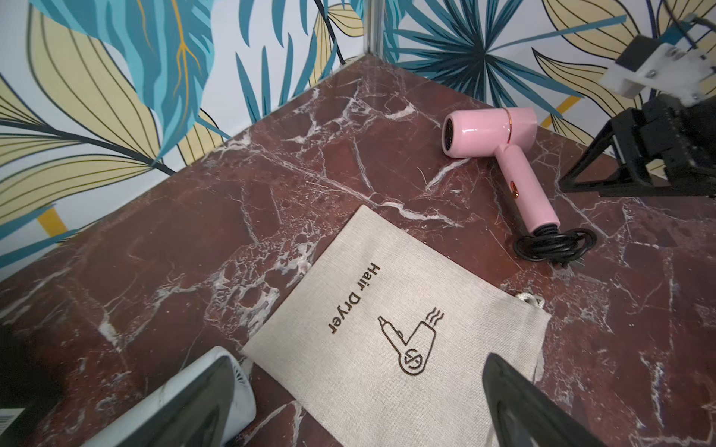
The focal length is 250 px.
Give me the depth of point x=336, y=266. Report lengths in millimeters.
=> 314 mm
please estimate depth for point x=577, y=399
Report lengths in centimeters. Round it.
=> 24 cm
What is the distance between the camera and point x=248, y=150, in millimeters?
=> 428 mm
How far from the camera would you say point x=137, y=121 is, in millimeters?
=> 357 mm
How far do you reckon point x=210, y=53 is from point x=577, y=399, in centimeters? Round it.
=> 61 cm
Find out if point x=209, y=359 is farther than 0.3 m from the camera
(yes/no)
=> no
